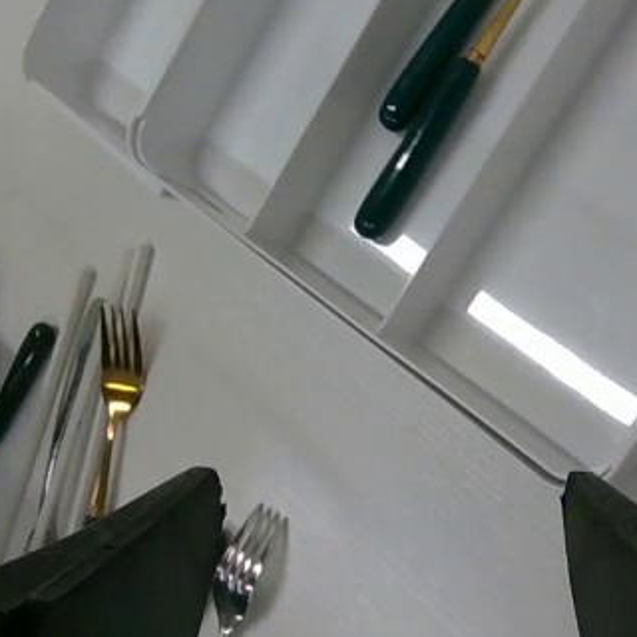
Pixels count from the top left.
> Which horizontal direction in the frame leads the gold fork at (120, 333) to the silver fork at (263, 532)?
right
> Moving the gold fork at (120, 333) toward the silver fork at (263, 532): up or down, as seen in the picture?
down
